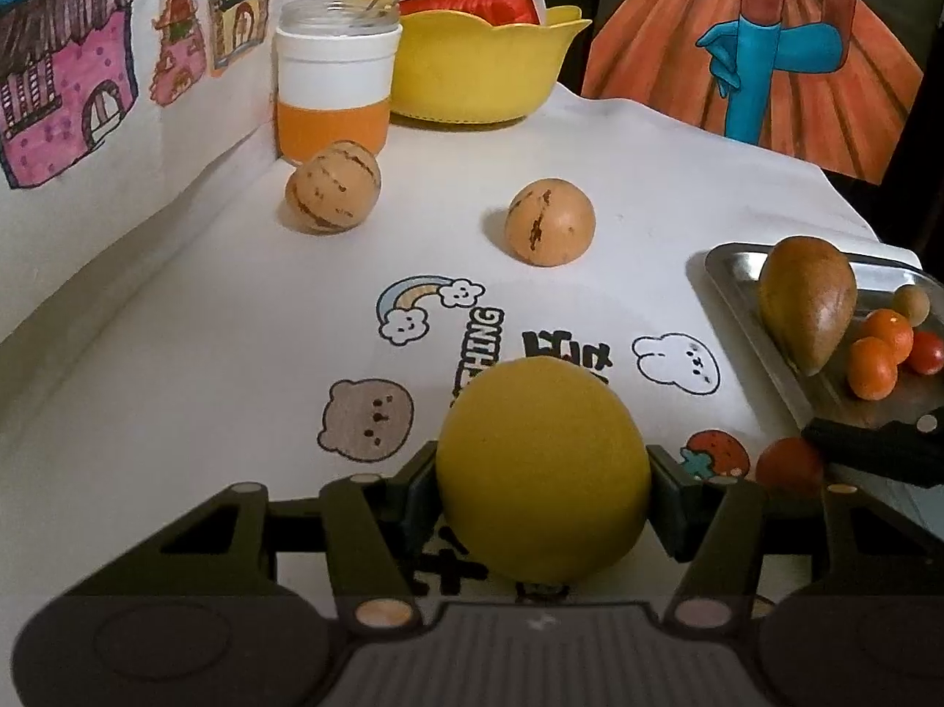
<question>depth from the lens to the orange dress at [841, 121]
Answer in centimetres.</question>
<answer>79.3 cm</answer>
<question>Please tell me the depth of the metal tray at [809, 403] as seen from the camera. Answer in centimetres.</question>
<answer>20.4 cm</answer>
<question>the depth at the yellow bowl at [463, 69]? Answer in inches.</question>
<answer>14.2 in</answer>
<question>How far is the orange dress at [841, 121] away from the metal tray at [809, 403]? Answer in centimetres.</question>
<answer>81.2 cm</answer>
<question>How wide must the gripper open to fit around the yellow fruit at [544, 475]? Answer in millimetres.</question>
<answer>49 mm</answer>
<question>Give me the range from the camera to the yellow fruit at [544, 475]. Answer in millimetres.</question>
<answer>115 mm</answer>
